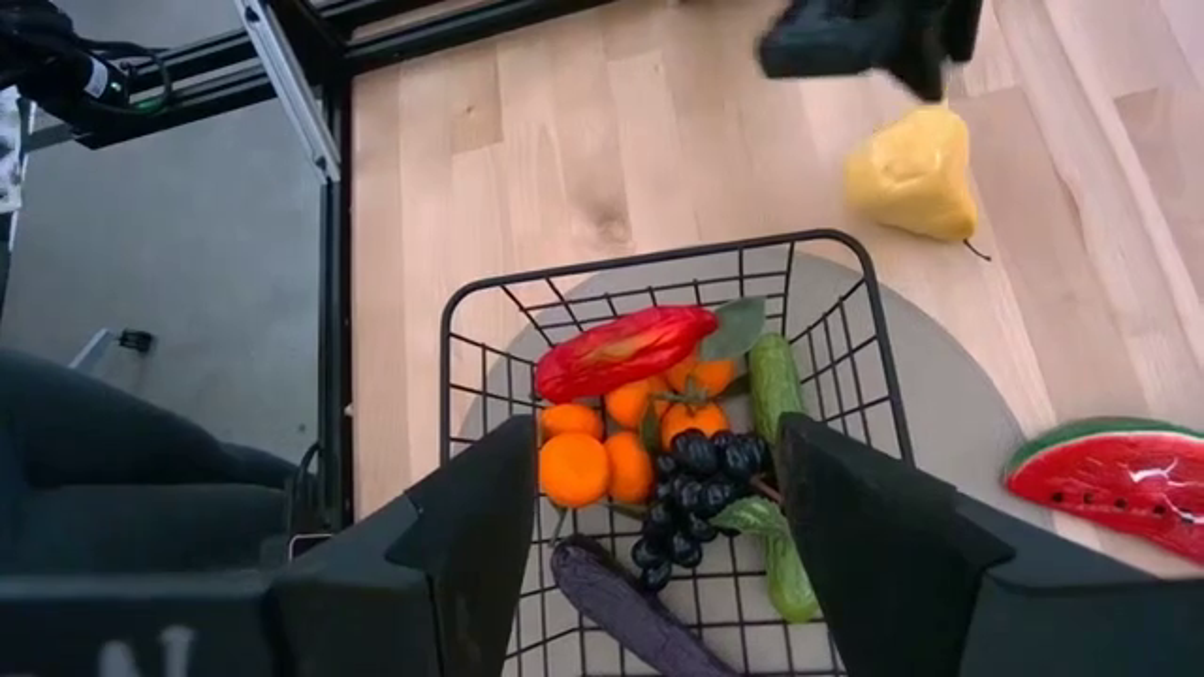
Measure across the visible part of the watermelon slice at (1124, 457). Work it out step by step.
Physical size: about 6.5 cm
Edge pixels: (1100, 526), (1139, 418)
Size in pixels = sqrt((1139 - 1100)^2 + (526 - 418)^2) = 115 px
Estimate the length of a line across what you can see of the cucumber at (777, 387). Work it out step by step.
Physical size: about 3.1 cm
Edge pixels: (750, 391), (800, 384)
Size in pixels = sqrt((800 - 750)^2 + (391 - 384)^2) = 50 px
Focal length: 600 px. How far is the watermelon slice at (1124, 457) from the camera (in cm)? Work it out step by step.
Depth = focal length * physical size / size in pixels = 600 * 6.5 / 115 = 33.9 cm
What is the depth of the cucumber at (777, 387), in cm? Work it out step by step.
Depth = focal length * physical size / size in pixels = 600 * 3.1 / 50 = 37.2 cm
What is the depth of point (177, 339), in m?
1.739
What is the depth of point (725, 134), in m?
0.468
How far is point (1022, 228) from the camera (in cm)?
40.0
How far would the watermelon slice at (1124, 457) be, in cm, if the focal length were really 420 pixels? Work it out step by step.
Depth = focal length * physical size / size in pixels = 420 * 6.5 / 115 = 23.7 cm
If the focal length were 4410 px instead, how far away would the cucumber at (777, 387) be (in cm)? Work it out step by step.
Depth = focal length * physical size / size in pixels = 4410 * 3.1 / 50 = 273.4 cm
